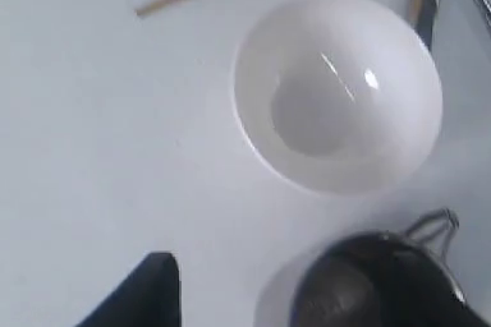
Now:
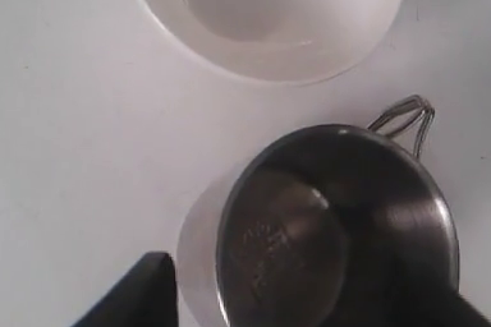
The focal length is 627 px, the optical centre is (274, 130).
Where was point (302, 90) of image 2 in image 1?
[358, 195]
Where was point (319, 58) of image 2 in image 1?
[371, 176]
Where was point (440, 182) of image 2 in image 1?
[467, 275]
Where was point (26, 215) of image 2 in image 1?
hidden
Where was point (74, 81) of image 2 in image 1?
[191, 183]
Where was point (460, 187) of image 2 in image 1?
[485, 280]
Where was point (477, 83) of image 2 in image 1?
out of view
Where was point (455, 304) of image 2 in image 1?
on the gripper
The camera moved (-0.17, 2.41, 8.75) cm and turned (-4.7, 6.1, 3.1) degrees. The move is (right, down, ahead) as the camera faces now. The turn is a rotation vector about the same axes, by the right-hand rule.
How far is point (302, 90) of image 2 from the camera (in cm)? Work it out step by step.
In image 1: (358, 195)
Lens distortion: small
Without the rotation = (358, 195) rotated by (4.7, -6.1, -3.1) degrees = (292, 140)
Shift in y = 140 - 90 = 50 px
Pixels from centre = 140 - 130 = 10 px
Depth = (focal length · move down - pixels from centre · move ahead) / shift = (627 · 2.41 - 10 · 8.75) / 50 = (1511.07 - 87.5) / 50 = 1423.57 / 50 = 28.5 cm
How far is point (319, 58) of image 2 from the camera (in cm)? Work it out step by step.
In image 1: (371, 176)
Lens distortion: small
Without the rotation = (371, 176) rotated by (4.7, -6.1, -3.1) degrees = (304, 121)
Shift in y = 121 - 58 = 63 px
Pixels from centre = 121 - 130 = -9 px
Depth = (focal length · move down - pixels from centre · move ahead) / shift = (627 · 2.41 - (-9) · 8.75) / 63 = (1511.07 - (-78.75)) / 63 = 1589.82 / 63 = 25.2 cm
